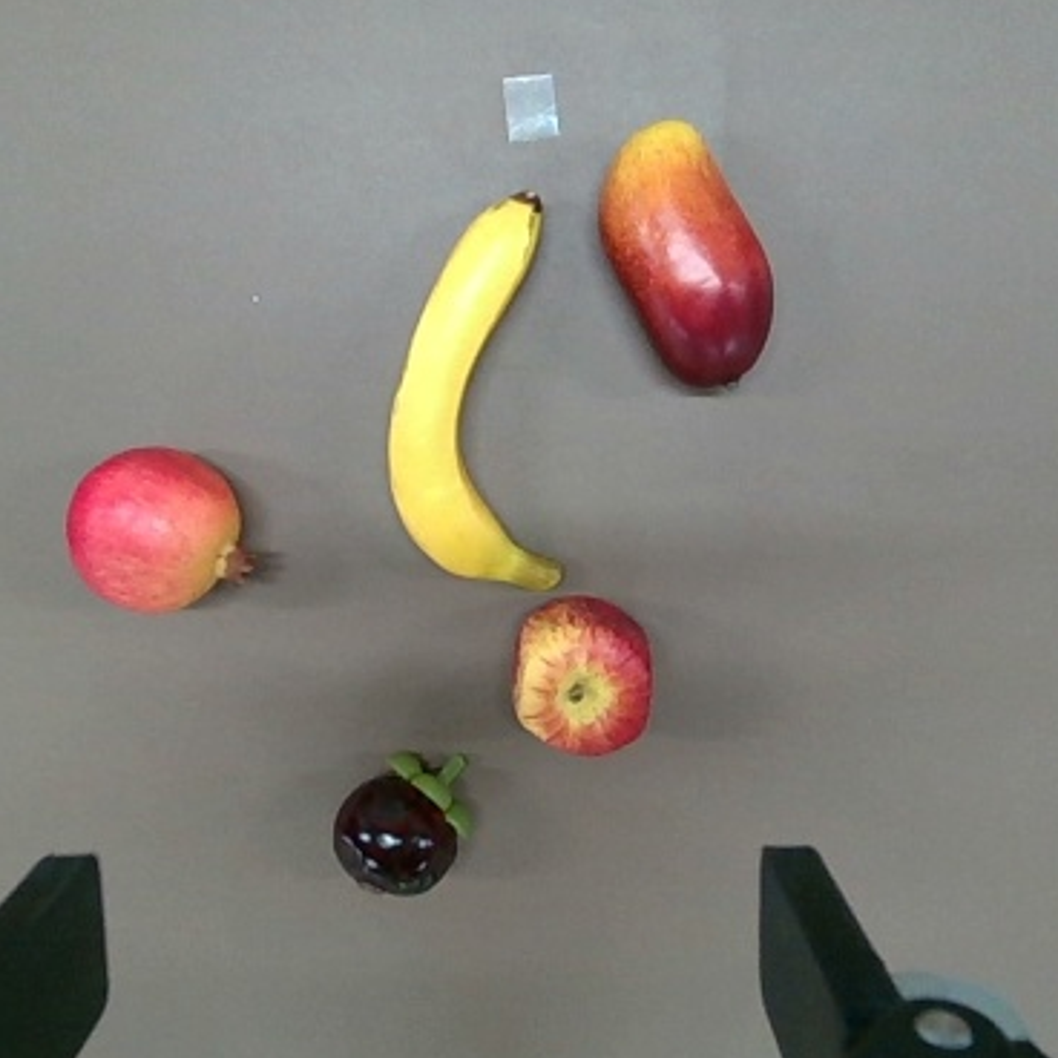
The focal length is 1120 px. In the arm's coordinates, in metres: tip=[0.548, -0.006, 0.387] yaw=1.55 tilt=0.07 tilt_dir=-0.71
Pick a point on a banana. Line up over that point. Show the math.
Banana: pixel (449, 398)
Where the gripper would land: (525, 467)
Error right in the picture ≈ -0.033 m
Error up in the picture ≈ 0.038 m
Picture right, in the arm's axes = (cos(yaw), sin(yaw)) = (cos(1.55), sin(1.55)) = (0.021, 1.000)
Picture up, in the arm's axes = (-sin(yaw), cos(yaw)) = (-1.000, 0.021)
Move = error right · picture right + error up · picture up = -0.033 · (0.021, 1.000) + 0.038 · (-1.000, 0.021) = (-0.039, -0.032) m
New position = tip + move = (0.548, -0.006) + (-0.039, -0.032) = (0.509, -0.038) m
Distance to move = √((-0.039)² + (-0.032)²) = 0.050 m
Lined up to begin with (within 0.02 m)? 0.050 ≥ 0.02, so no
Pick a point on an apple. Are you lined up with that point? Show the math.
Apple: pixel (585, 671)
Where the gripper would land: (525, 467)
Error right in the picture ≈ 0.028 m
Error up in the picture ≈ -0.085 m
Picture right, in the arm's axes = (cos(yaw), sin(yaw)) = (cos(1.55), sin(1.55)) = (0.021, 1.000)
Picture up, in the arm's axes = (-sin(yaw), cos(yaw)) = (-1.000, 0.021)
Move = error right · picture right + error up · picture up = 0.028 · (0.021, 1.000) + (-0.085) · (-1.000, 0.021) = (0.086, 0.026) m
New position = tip + move = (0.548, -0.006) + (0.086, 0.026) = (0.634, 0.020) m
Distance to move = √(0.086² + 0.026²) = 0.090 m
Lined up (within 0.02 m)? 0.090 ≥ 0.02, so no
